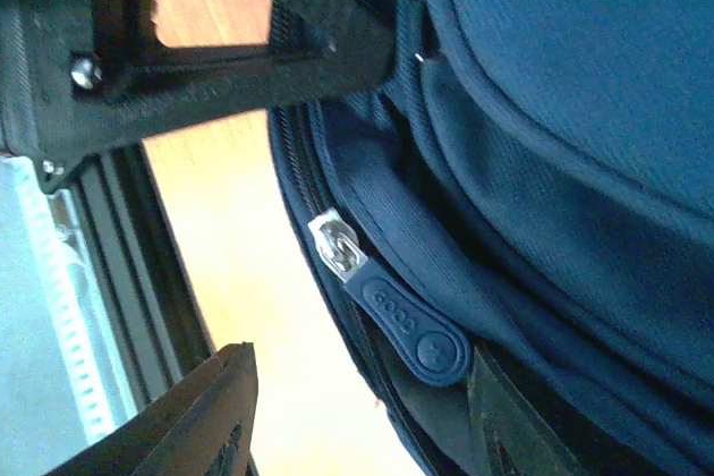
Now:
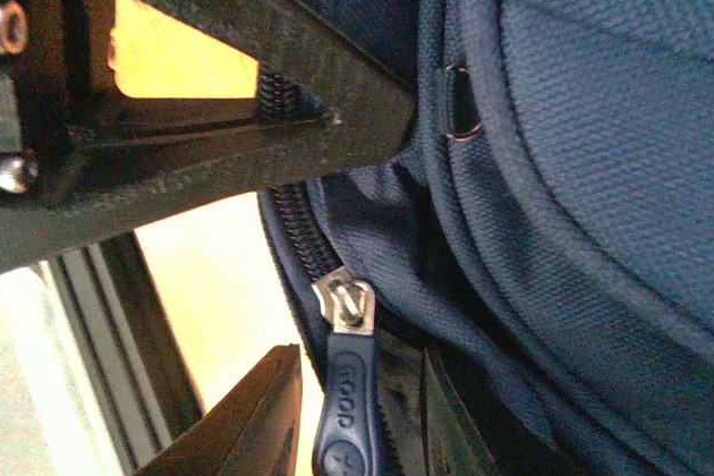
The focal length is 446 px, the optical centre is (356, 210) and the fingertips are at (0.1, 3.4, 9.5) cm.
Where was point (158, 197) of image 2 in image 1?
[190, 106]
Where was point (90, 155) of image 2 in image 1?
[138, 74]
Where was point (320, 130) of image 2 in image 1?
[317, 57]
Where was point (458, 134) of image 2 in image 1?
[426, 56]
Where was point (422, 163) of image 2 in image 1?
[401, 92]
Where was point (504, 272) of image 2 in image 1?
[467, 175]
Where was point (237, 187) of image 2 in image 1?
[251, 103]
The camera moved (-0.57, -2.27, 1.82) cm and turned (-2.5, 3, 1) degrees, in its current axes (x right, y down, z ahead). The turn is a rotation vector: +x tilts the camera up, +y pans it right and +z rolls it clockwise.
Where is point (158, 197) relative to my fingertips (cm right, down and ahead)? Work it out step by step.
Match in image 1: (190, 106)
Lens distortion: small
With the camera's turn undone = (190, 106) rotated by (2.5, -3, -1) degrees = (159, 86)
Disparity in y = 86 - 197 = -111 px
Pixels from centre = 86 - 210 = -124 px
Depth = (focal length × move down - pixels from centre × move ahead) / disparity = (446 × (-2.27) - (-124) × 1.82) / (-111) = (-1012.42 - (-225.68)) / (-111) = -786.74 / (-111) = 7.1 cm
Right of the camera = (x - centre x) × depth / focal length = (158 - 356) × 7.1 / 446 = -3.2 cm
Down from the camera = (y - centre y) × depth / focal length = (197 - 210) × 7.1 / 446 = -0.2 cm
Offset = (right, down, depth) - fingertips = (-3.2, -0.2, 7.1) - (0.1, 3.4, 9.5) = (-3.3, -3.6, -2.4) cm
Between the fingers? no
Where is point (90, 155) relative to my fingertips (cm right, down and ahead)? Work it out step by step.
Match in image 1: (138, 74)
Lens distortion: small
With the camera's turn undone = (138, 74) rotated by (2.5, -3, -1) degrees = (102, 52)
Disparity in y = 52 - 155 = -103 px
Pixels from centre = 52 - 210 = -158 px
Depth = (focal length × move down - pixels from centre × move ahead) / disparity = (446 × (-2.27) - (-158) × 1.82) / (-103) = (-1012.42 - (-287.56)) / (-103) = -724.86 / (-103) = 7.0 cm
Right of the camera = (x - centre x) × depth / focal length = (90 - 356) × 7.0 / 446 = -4.2 cm
Down from the camera = (y - centre y) × depth / focal length = (155 - 210) × 7.0 / 446 = -0.9 cm
Offset = (right, down, depth) - fingertips = (-4.2, -0.9, 7.0) - (0.1, 3.4, 9.5) = (-4.3, -4.3, -2.5) cm
Between the fingers? no
